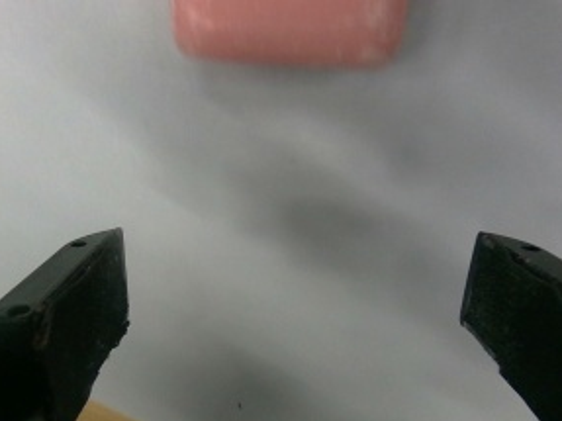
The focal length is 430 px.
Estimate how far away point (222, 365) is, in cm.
16.4
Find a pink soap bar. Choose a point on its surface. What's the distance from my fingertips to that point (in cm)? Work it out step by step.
Where the fingertips would meet: pixel (285, 259), depth ≈ 11.2 cm
Pink soap bar: pixel (333, 34), depth ≈ 9.1 cm
Ahead = object depth - fingertip depth = 9.1 - 11.2 = -2.1 cm
Right of the fingertips ≈ 0.9 cm
Down from the fingertips ≈ -5.0 cm
Straight-line distance = sqrt(ahead^2 + right^2 + down^2) = sqrt((-2.1)^2 + 0.9^2 + (-5.0)^2) = 5.5 cm
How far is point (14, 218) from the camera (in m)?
0.146
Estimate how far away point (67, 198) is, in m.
0.142
